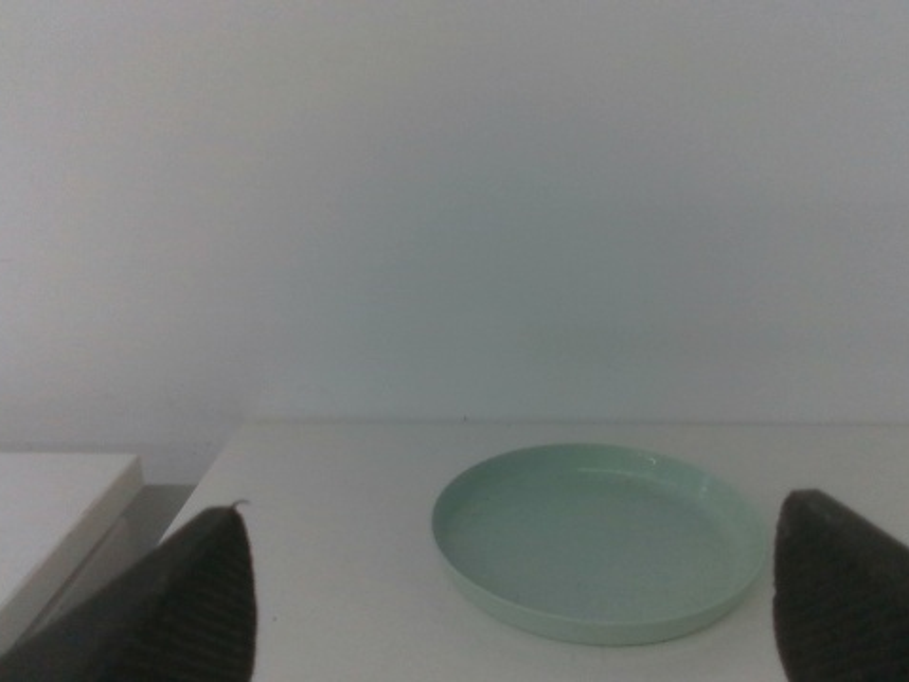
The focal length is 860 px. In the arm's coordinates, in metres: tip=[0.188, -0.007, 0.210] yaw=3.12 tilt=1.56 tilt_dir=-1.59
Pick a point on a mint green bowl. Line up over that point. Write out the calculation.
Mint green bowl: pixel (597, 540)
Where the gripper would land: below the image
Gap right in the image ≈ 0.066 m
Gap up in the image ≈ 0.325 m
Image right, in the arm's axes = (cos(yaw), sin(yaw)) = (cos(3.12), sin(3.12)) = (-1.000, 0.022)
Image up, in the arm's axes = (-sin(yaw), cos(yaw)) = (-0.022, -1.000)
Move = gap right × image right + gap up × image up = 0.066 × (-1.000, 0.022) + 0.325 × (-0.022, -1.000) = (-0.073, -0.324) m
Goal = tip + move = (0.188, -0.007) + (-0.073, -0.324) = (0.115, -0.331) m
Length of the move = √((-0.073)² + (-0.324)²) = 0.332 m
Already lined up (within 0.02 m)? 0.332 ≥ 0.02, so no
